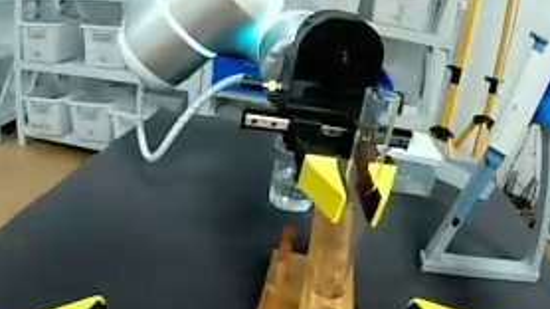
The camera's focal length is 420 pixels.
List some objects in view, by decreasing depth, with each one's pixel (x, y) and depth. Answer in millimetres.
- white plastic storage bin: [48, 42], 2045 mm
- white plastic storage bin: [99, 42], 2039 mm

